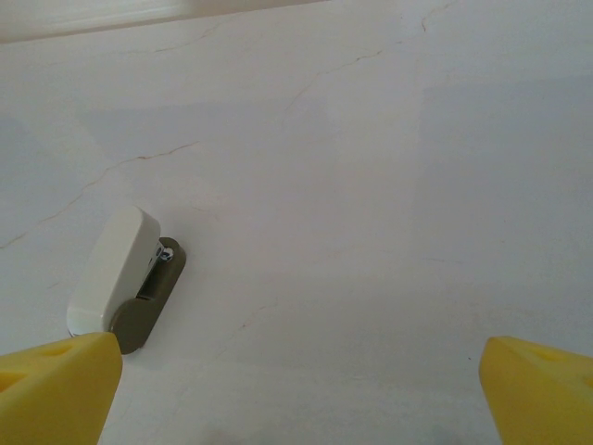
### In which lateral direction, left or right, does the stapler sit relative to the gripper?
Left, no doubt.

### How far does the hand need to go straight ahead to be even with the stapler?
About 7.3 centimeters, forward only.

